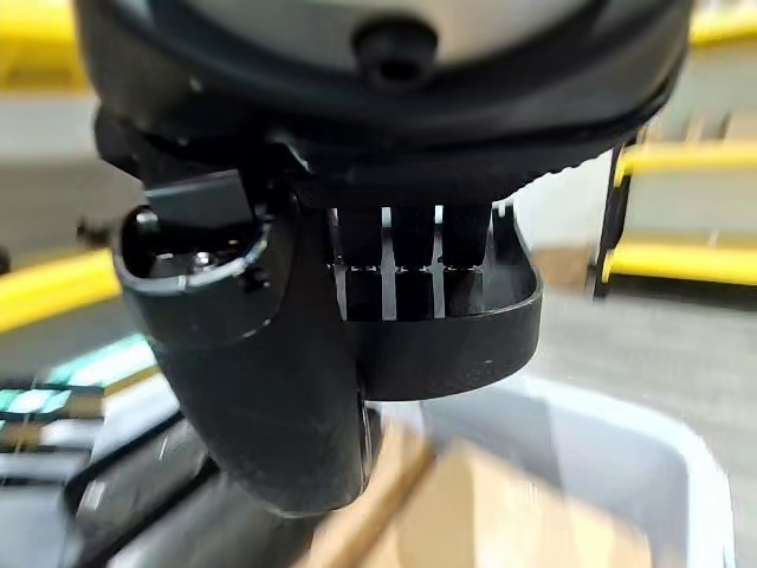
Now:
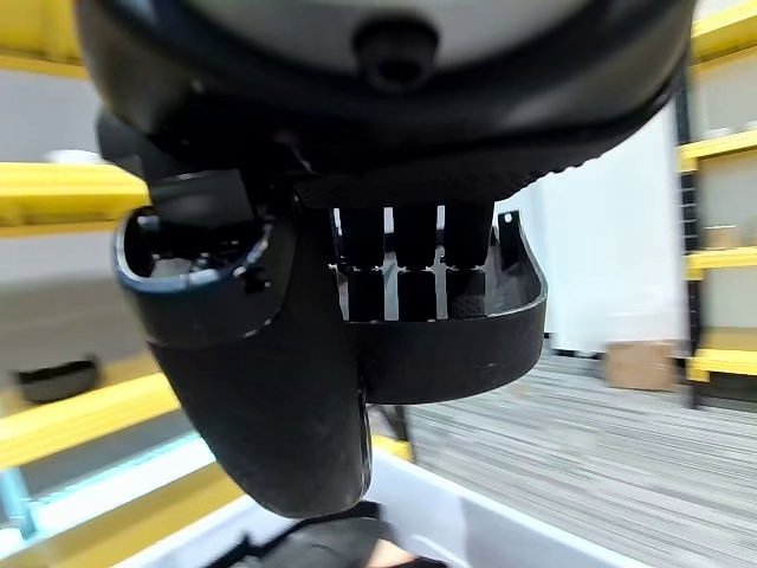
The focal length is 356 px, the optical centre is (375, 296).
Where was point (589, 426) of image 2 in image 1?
hidden
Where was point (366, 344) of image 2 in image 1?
on the gripper
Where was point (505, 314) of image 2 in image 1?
on the gripper
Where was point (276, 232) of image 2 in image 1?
on the gripper
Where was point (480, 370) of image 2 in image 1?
on the gripper
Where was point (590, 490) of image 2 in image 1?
hidden
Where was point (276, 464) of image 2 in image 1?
on the gripper
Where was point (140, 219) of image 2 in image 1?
on the gripper
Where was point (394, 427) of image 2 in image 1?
hidden
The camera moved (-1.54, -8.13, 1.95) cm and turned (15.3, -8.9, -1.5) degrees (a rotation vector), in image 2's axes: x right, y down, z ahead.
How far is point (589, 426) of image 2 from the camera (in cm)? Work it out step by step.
Same point in image 1: hidden, so can't triangulate
Estimated depth ≈ 136.2 cm
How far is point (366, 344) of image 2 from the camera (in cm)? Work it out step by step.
Same point in image 1: it moves with the camera, so can't triangulate
Estimated depth ≈ 9.3 cm
